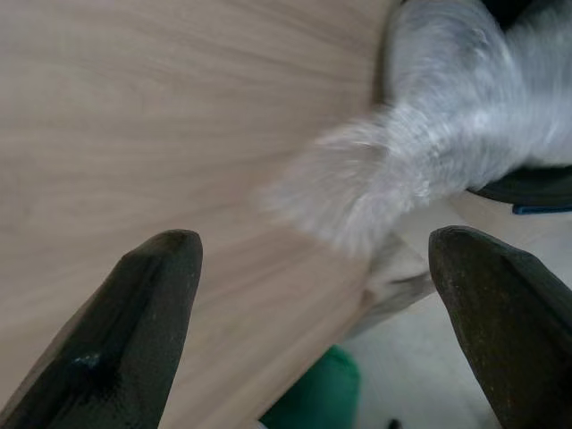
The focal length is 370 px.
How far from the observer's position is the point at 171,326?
77mm

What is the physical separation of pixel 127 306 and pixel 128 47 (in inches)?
7.31

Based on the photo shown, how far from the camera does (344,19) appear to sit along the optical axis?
0.360 metres

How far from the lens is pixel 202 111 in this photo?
257 millimetres

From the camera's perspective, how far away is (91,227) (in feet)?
0.700

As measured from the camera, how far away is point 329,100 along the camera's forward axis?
37.5 cm

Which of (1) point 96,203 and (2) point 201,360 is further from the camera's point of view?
(2) point 201,360

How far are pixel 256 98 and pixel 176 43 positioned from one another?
8.4 cm

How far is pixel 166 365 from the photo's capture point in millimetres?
77

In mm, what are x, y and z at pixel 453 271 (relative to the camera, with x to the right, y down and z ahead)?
(40, 14, 89)

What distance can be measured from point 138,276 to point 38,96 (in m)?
0.153

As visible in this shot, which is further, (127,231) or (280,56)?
(280,56)

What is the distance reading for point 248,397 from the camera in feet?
1.414

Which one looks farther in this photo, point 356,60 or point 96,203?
point 356,60

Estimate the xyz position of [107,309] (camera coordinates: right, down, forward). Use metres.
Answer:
(-0.031, 0.017, 0.062)

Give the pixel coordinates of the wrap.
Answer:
(429, 151)

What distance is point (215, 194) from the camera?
29.2cm

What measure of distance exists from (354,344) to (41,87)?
838 mm
